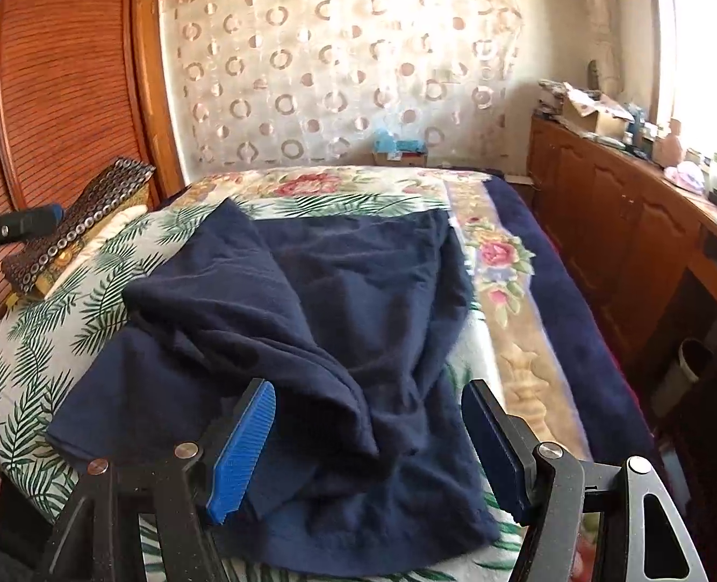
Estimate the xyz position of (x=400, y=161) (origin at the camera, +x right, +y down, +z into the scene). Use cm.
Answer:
(23.3, -73.9, 179.7)

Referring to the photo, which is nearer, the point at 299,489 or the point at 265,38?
the point at 299,489

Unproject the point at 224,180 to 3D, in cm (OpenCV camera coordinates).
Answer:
(-61.4, -50.4, 138.3)

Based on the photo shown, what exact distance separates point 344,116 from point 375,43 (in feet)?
1.712

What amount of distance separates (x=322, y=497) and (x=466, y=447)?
80 millimetres

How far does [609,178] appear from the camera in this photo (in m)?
1.027

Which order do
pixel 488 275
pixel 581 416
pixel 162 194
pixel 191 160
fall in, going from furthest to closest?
pixel 191 160 → pixel 162 194 → pixel 488 275 → pixel 581 416

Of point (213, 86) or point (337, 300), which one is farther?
point (213, 86)

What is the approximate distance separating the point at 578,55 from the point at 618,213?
130.8cm

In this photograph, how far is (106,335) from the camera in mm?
257

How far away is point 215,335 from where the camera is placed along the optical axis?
0.608ft

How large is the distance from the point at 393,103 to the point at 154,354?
2.030 metres

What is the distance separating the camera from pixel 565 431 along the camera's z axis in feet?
1.311

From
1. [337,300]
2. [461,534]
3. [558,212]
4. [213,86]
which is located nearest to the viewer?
[461,534]

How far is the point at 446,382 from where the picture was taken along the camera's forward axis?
0.641ft

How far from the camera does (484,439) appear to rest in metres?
0.086

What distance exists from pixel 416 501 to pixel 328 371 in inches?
3.19

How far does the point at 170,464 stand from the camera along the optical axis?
0.063 m

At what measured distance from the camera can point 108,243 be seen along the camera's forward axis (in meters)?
0.428

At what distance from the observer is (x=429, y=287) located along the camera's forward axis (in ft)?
0.831

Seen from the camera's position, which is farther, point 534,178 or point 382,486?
point 534,178

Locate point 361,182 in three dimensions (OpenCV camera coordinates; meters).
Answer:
(0.010, -0.427, 1.275)

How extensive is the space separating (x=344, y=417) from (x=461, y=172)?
1.432 m
